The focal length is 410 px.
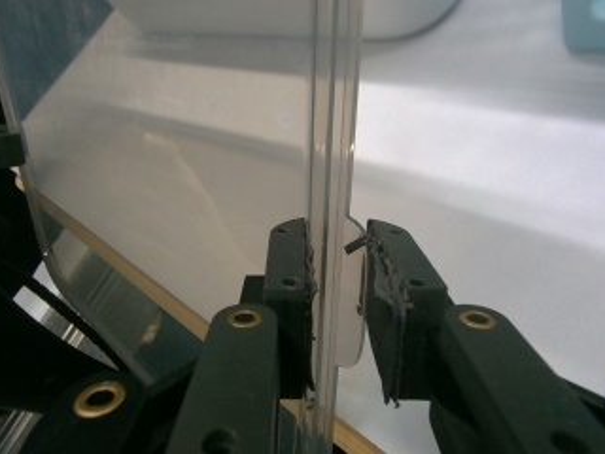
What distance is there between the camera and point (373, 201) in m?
0.163

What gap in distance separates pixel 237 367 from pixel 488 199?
0.115m

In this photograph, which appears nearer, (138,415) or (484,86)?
(138,415)

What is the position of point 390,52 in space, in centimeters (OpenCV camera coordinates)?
(4.2, -8.3, 19.6)

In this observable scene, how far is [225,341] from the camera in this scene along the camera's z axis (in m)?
0.064

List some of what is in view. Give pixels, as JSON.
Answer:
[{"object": "lid", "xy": [184, 161]}]

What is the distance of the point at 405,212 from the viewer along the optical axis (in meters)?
0.154

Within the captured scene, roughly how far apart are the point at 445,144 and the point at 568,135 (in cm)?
4.0

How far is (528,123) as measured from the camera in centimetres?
14.8

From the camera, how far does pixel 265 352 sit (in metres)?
0.062

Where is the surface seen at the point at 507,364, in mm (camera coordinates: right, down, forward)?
(29, 20, 59)

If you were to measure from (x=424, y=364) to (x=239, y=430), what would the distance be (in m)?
0.042

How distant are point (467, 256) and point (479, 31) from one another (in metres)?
0.105

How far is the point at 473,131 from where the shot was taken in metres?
0.156

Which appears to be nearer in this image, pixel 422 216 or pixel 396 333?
pixel 396 333

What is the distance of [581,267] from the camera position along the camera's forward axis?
0.392 feet

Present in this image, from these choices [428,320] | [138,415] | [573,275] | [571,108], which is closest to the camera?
[138,415]

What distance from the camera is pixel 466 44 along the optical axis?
0.178 m
